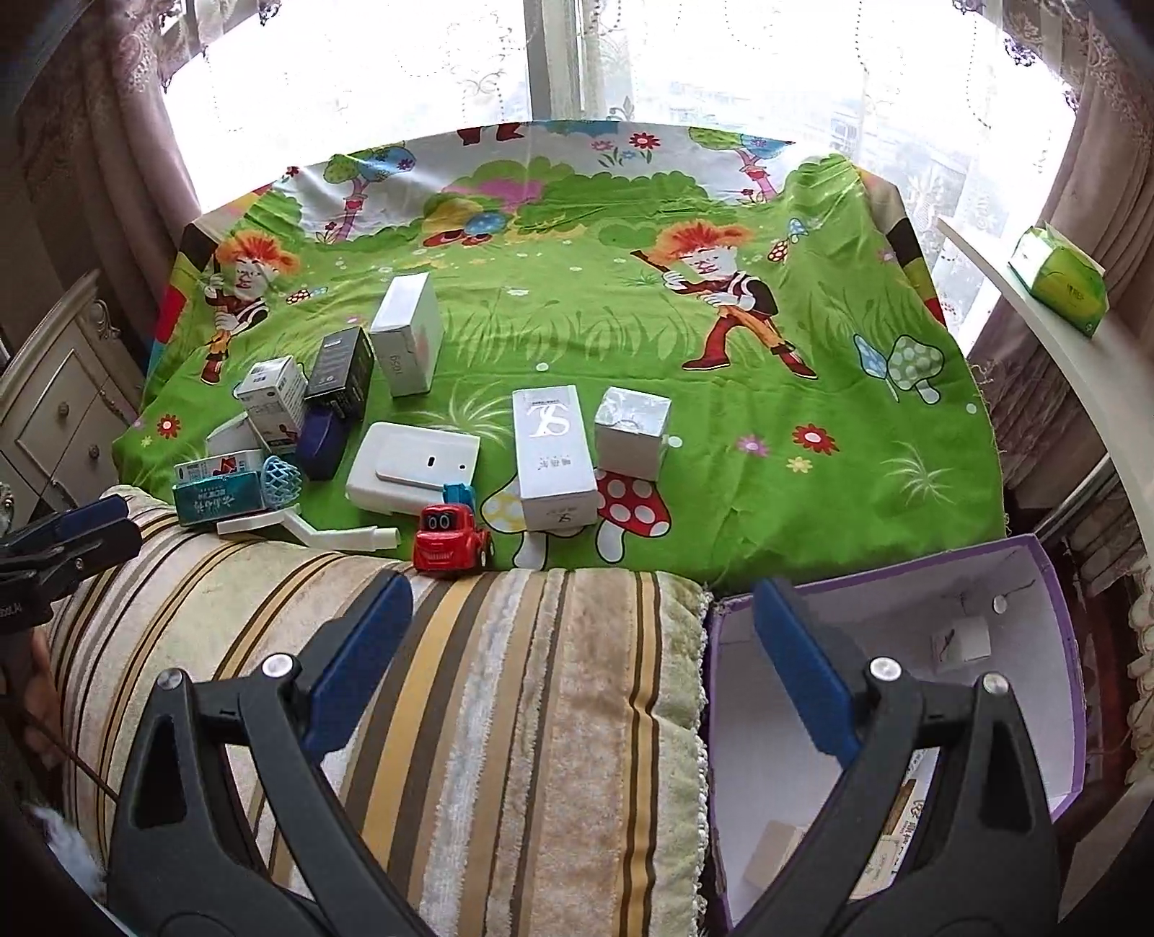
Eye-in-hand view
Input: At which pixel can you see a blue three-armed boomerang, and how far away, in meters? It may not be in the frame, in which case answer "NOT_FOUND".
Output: NOT_FOUND
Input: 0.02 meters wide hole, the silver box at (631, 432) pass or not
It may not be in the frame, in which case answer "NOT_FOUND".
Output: no
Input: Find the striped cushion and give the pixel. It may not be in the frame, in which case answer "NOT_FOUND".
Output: (504, 684)
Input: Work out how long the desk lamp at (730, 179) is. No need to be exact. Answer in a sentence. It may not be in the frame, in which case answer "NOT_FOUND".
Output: NOT_FOUND
